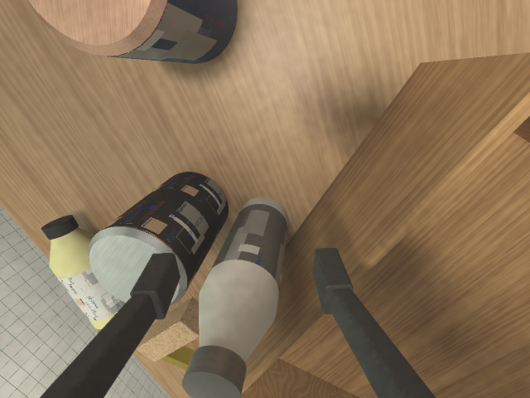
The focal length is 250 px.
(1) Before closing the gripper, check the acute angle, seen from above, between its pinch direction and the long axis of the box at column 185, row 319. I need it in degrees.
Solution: 42 deg
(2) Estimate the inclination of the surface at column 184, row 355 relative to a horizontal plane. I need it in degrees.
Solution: 90 deg
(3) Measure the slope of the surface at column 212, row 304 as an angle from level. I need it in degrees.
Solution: 67 deg
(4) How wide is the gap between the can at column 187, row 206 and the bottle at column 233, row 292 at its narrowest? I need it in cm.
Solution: 1 cm
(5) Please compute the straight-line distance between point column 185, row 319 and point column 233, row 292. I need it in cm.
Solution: 20 cm
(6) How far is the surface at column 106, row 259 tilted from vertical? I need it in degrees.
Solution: 90 deg
